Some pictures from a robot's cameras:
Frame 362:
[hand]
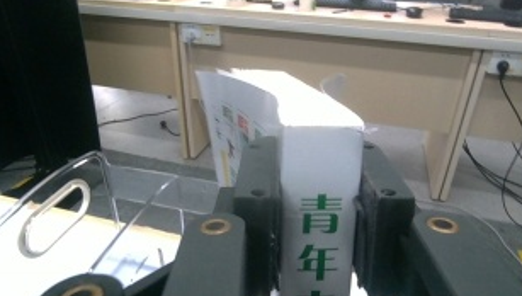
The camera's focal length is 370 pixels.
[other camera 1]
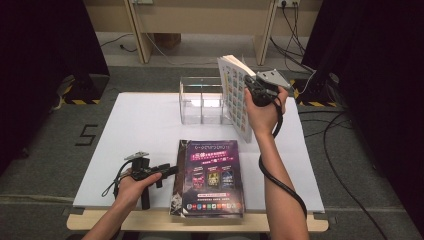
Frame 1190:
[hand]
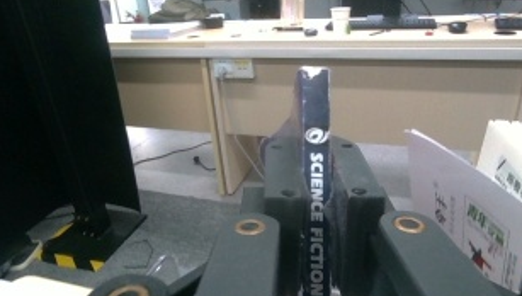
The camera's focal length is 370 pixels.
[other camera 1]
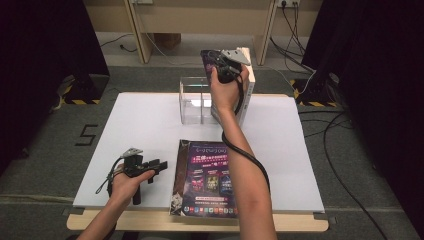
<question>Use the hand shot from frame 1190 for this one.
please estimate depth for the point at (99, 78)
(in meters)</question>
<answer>1.32</answer>
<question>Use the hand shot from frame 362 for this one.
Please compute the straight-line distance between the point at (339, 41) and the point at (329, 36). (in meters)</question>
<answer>0.04</answer>
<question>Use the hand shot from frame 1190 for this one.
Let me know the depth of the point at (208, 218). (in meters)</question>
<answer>1.65</answer>
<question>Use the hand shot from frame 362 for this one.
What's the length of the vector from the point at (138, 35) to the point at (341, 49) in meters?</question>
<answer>0.89</answer>
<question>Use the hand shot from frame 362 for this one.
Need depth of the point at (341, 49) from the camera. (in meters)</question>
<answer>1.41</answer>
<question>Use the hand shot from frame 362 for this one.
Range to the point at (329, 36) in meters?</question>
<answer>1.39</answer>
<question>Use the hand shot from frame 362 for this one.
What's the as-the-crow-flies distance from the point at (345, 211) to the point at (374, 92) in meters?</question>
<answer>1.46</answer>
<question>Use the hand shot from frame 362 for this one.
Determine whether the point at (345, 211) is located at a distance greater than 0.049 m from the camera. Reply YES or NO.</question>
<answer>YES.</answer>
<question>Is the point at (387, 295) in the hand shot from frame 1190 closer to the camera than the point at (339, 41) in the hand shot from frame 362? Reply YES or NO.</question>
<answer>YES.</answer>
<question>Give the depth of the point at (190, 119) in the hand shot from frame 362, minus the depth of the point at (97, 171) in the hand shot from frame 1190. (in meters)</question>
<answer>0.31</answer>
